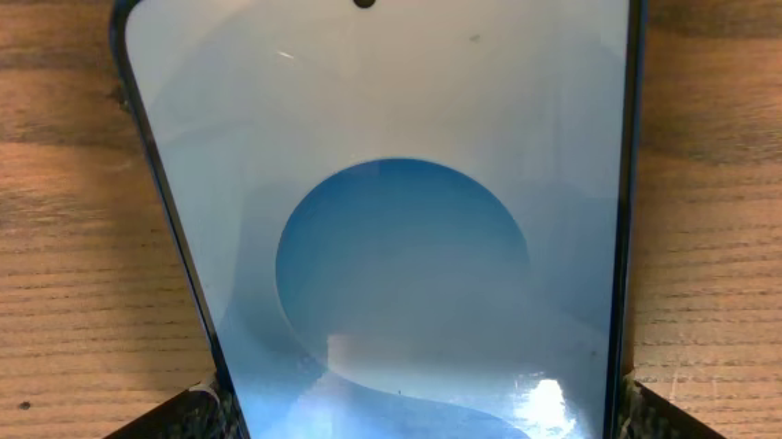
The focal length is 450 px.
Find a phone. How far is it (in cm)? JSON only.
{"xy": [390, 137], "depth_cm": 7.1}
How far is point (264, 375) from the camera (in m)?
0.088
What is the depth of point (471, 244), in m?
0.078
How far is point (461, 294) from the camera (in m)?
0.081
